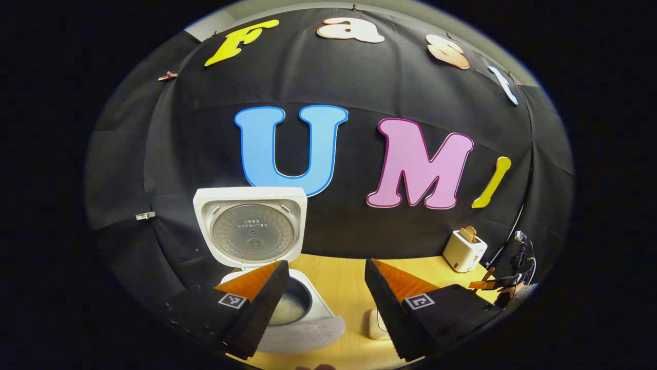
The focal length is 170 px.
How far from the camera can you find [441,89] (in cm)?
34.8

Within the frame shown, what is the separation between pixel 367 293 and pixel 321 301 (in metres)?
0.28

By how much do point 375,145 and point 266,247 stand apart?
0.43 m

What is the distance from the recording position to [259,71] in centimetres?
36.1

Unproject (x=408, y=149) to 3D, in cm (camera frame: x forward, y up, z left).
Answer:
(43.5, 13.5, -24.0)

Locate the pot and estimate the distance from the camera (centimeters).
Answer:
[287,308], 33.1 centimeters

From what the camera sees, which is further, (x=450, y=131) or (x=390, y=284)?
(x=450, y=131)

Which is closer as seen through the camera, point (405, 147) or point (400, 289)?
point (400, 289)

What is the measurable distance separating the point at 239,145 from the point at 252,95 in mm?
187

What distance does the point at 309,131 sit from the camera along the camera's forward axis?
435mm

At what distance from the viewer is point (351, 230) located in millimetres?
578

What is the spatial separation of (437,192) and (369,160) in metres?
0.28

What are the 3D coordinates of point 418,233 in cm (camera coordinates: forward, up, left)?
(57.2, -20.1, -36.5)

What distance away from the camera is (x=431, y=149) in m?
0.43

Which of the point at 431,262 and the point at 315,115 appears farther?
the point at 431,262

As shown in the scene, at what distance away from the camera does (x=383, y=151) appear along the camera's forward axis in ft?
1.47

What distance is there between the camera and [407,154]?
0.44 metres

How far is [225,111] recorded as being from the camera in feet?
1.34
